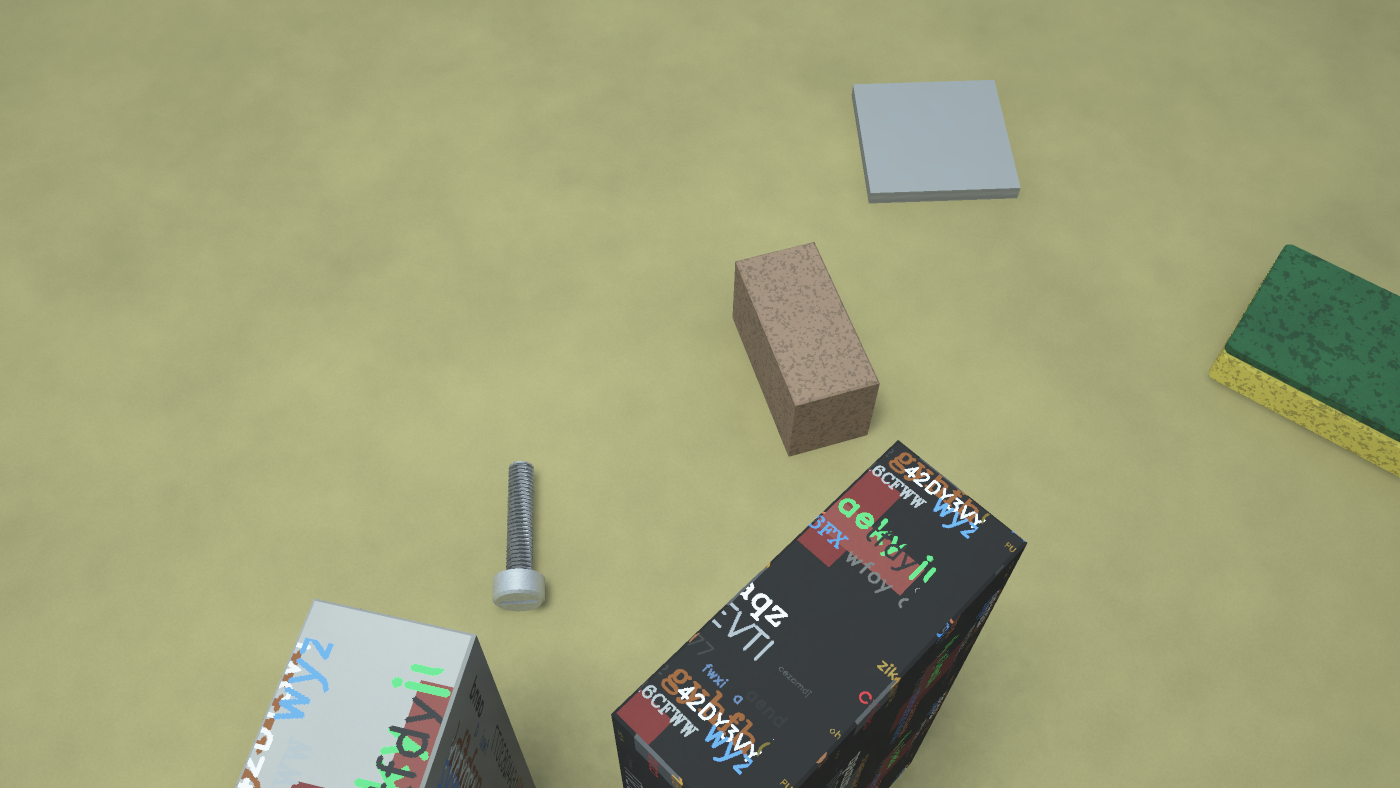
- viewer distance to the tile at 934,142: 583 mm
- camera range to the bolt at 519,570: 456 mm
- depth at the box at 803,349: 482 mm
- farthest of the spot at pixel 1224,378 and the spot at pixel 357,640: the spot at pixel 1224,378
